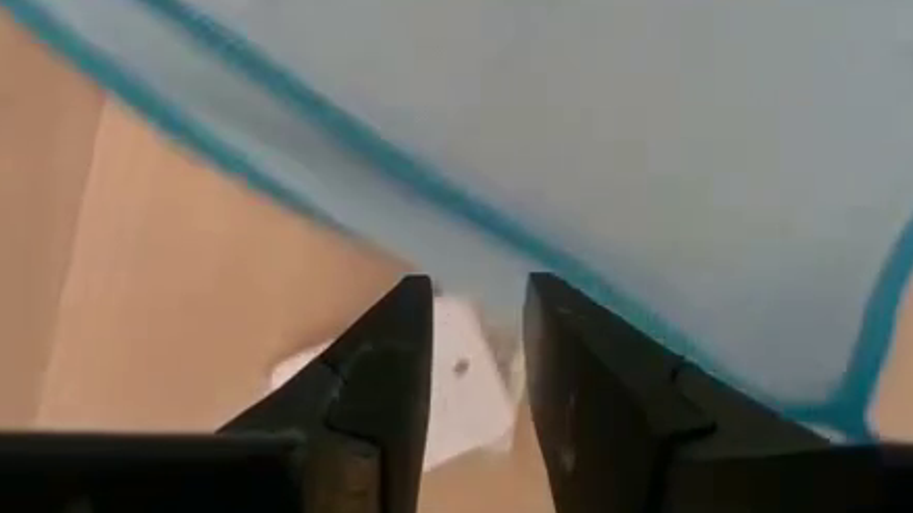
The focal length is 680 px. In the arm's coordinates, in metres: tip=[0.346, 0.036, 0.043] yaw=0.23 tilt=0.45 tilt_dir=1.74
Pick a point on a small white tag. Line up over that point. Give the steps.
Small white tag: at (456, 379)
Spot straight below the gripper: (457, 288)
Offset right in the picture ≈ -0.001 m
Offset up in the picture ≈ -0.021 m
Picture right, in the arm's axes = (cos(yaw), sin(yaw)) = (cos(0.23), sin(0.23)) = (0.974, 0.228)
Picture up, in the arm's axes = (-sin(yaw), cos(yaw)) = (-0.228, 0.974)
Move = offset right × picture right + offset up × picture up = -0.001 × (0.974, 0.228) + (-0.021) × (-0.228, 0.974) = (0.004, -0.021) m
New position = tip + move = (0.346, 0.036) + (0.004, -0.021) = (0.350, 0.015) m
Distance to move = √(0.004² + (-0.021)²) = 0.021 m
Lined up before moving (within 0.02 m)? 0.021 ≥ 0.02, so no
